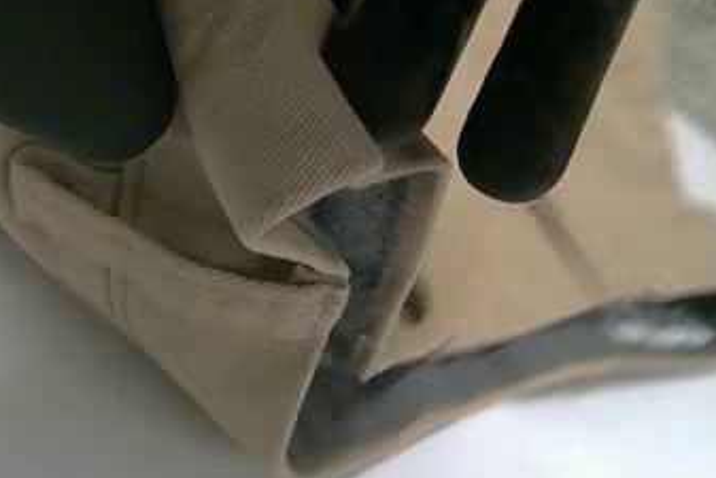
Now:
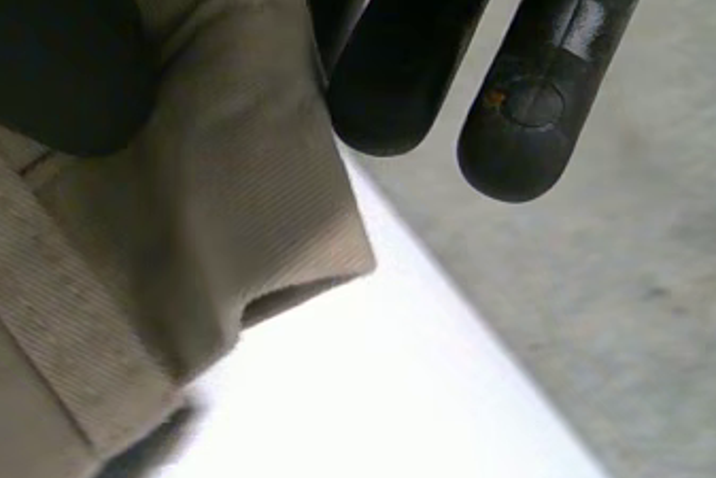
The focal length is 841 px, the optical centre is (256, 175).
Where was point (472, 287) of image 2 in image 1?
out of view
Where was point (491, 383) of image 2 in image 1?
out of view
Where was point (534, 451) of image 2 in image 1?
out of view
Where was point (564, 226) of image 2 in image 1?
out of view
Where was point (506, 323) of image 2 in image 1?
out of view
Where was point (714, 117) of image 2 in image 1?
out of view
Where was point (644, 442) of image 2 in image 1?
out of view
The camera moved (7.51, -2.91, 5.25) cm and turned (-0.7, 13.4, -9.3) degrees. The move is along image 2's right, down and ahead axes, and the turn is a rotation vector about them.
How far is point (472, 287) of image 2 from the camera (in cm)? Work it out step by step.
Same point in image 1: out of view, so can't triangulate
Estimated depth ~ 60.3 cm
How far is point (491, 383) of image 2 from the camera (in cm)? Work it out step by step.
Same point in image 1: out of view, so can't triangulate
Estimated depth ~ 55.6 cm
